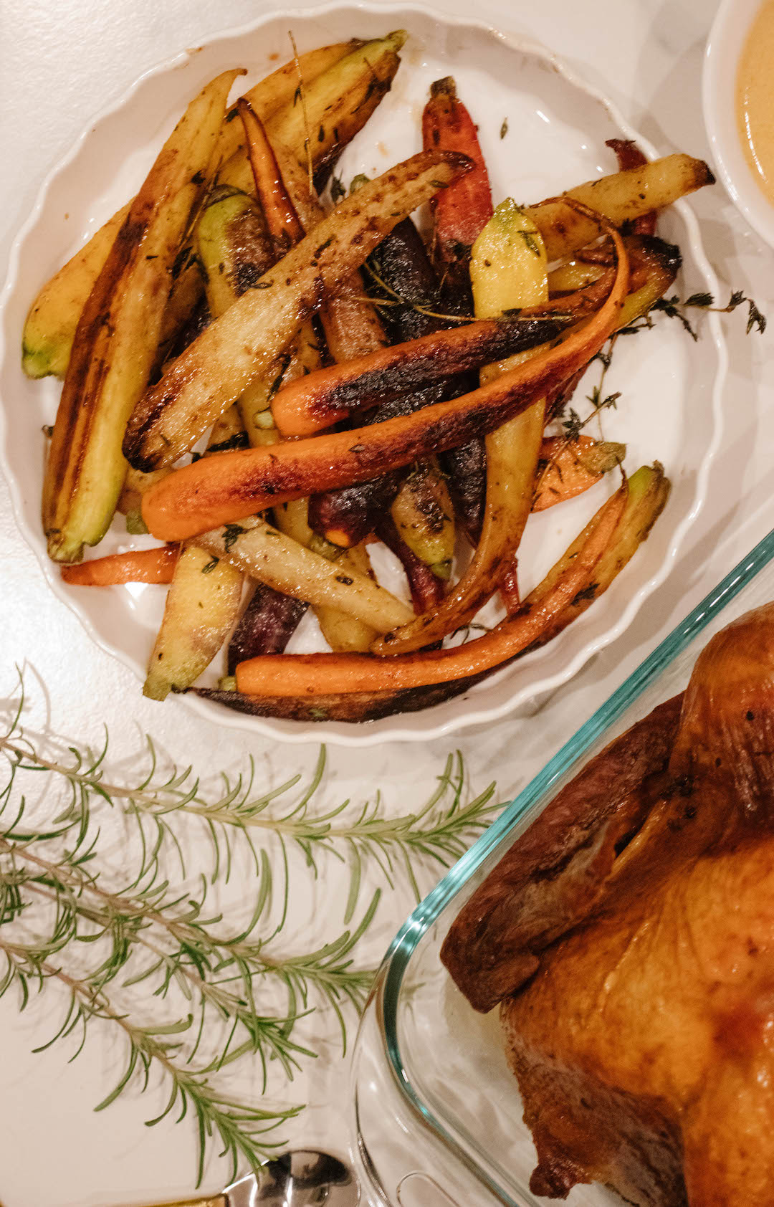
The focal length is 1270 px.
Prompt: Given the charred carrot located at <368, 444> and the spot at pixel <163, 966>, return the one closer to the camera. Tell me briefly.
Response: The nearer one is the charred carrot located at <368, 444>.

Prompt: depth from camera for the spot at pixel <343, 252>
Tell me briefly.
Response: Roughly 0.418 m from the viewpoint.

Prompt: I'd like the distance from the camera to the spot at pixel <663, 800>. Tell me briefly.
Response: I'd say 0.395 m.

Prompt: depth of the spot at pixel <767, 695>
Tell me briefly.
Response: That's 0.372 m.

